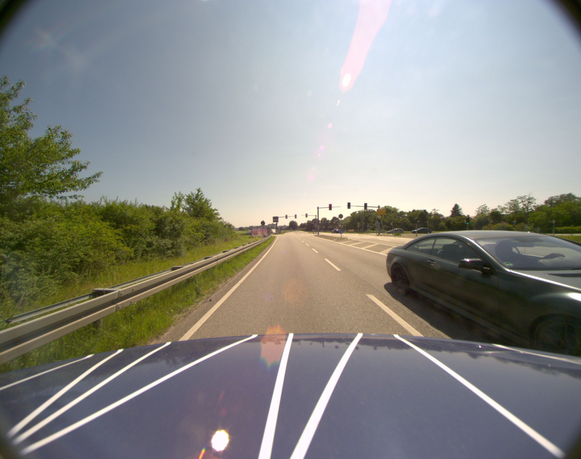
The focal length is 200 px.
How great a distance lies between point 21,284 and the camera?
4454mm

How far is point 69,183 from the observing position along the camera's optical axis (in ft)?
24.1

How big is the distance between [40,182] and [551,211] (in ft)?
320

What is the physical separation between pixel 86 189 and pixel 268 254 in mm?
9648

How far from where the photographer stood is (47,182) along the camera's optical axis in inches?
267

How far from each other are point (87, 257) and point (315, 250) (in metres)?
12.3

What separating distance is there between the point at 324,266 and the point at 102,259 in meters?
8.07

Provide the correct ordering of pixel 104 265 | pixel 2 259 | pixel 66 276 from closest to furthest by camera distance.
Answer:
pixel 2 259, pixel 66 276, pixel 104 265

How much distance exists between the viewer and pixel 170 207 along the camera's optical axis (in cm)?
1631

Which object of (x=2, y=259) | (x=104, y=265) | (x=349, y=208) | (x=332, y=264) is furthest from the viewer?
(x=349, y=208)

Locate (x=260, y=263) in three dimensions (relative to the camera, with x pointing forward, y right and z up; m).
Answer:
(10.47, -1.59, -1.63)

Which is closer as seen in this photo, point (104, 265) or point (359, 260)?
point (104, 265)

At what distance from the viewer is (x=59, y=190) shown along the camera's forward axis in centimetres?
676

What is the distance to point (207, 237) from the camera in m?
17.6

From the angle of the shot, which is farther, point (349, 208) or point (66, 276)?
point (349, 208)

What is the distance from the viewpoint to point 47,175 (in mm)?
6826

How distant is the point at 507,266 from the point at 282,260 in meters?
9.01

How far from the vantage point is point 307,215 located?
70.3 meters

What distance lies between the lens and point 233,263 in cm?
918

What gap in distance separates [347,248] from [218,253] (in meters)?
9.94

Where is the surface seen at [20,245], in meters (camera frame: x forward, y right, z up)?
(4.96, -6.61, -0.34)

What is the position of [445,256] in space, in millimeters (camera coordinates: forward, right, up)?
(4711, 3564, -575)

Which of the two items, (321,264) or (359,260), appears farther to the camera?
(359,260)
